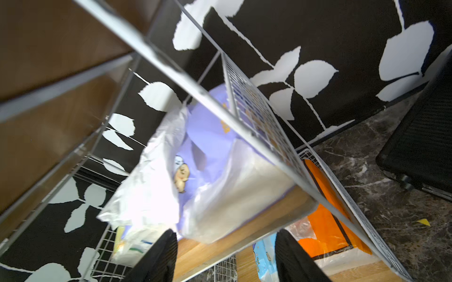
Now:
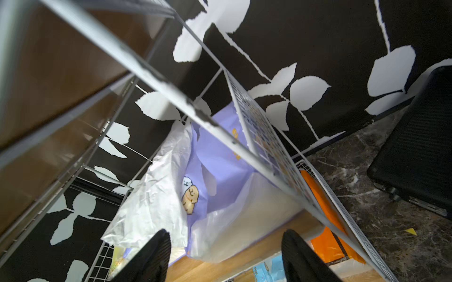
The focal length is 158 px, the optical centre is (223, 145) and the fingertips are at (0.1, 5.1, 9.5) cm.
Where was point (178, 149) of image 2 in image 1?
[172, 130]
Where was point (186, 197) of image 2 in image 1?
[177, 175]
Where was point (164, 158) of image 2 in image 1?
[157, 139]
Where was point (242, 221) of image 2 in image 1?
[230, 197]
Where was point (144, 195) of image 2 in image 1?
[138, 175]
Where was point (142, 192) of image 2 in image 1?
[136, 173]
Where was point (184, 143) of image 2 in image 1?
[178, 125]
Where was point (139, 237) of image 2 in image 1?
[133, 215]
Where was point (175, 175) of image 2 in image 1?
[167, 155]
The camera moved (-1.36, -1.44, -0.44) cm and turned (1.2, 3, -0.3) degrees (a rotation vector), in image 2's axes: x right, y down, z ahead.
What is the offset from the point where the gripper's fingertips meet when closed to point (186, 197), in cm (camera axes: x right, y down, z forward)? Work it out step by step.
Match in image 1: (177, 175)
Lens distortion: small
Without the rotation = (177, 175) rotated by (-1.2, -3, 0.3) degrees = (167, 179)
Shift in x = 167 − 186 = -19 px
Pixels from centre = 167 − 223 = -56 px
Depth = (focal length × move right − pixels from centre × move ahead) ÷ shift = (158 × (-1.36) − (-56) × (-0.44)) ÷ (-19) = (-214.88 − 24.64) ÷ (-19) = -239.52 ÷ (-19) = 12.6 cm
Right of the camera ≈ -3.0 cm
Down from the camera ≈ 3.9 cm
Offset = (right, down, depth) − fingertips = (-3.0, 3.9, 12.6) − (0.1, 5.1, 9.5) = (-3.1, -1.2, 3.1) cm
Between the fingers? no
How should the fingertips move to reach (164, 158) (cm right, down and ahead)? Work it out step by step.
Match in image 1: (157, 139)
Lens distortion: small
Without the rotation = (157, 139) rotated by (-1.2, -3, 0.3) degrees = (147, 142)
Shift in x = 147 − 164 = -17 px
Pixels from centre = 147 − 223 = -76 px
Depth = (focal length × move right − pixels from centre × move ahead) ÷ shift = (158 × (-1.36) − (-76) × (-0.44)) ÷ (-17) = (-214.88 − 33.44) ÷ (-17) = -248.32 ÷ (-17) = 14.6 cm
Right of the camera = (x − centre x) × depth ÷ focal length = (164 − 223) × 14.6 ÷ 158 = -5.5 cm
Down from the camera = (y − centre y) × depth ÷ focal length = (158 − 145) × 14.6 ÷ 158 = 1.2 cm
Offset = (right, down, depth) − fingertips = (-5.5, 1.2, 14.6) − (0.1, 5.1, 9.5) = (-5.6, -3.9, 5.1) cm
Between the fingers? no
